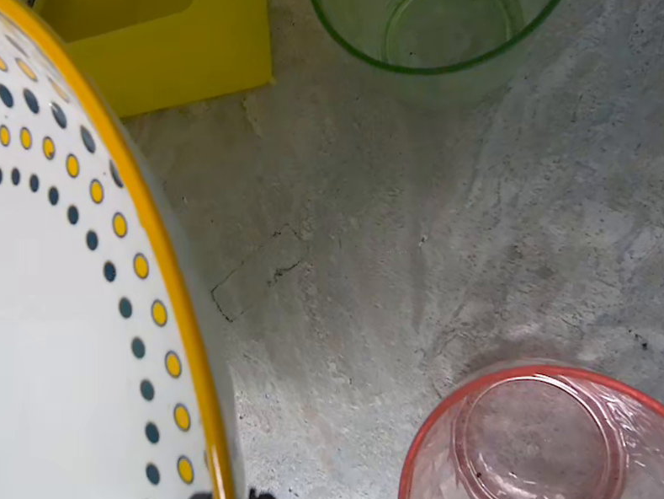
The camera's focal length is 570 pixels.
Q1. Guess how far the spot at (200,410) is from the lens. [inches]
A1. Maybe 3.1 in.

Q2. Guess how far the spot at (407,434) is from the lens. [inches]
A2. Maybe 10.5 in.

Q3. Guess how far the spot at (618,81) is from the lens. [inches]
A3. Maybe 10.0 in.

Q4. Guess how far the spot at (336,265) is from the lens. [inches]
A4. Maybe 10.8 in.

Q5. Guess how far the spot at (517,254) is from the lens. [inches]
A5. Maybe 10.2 in.

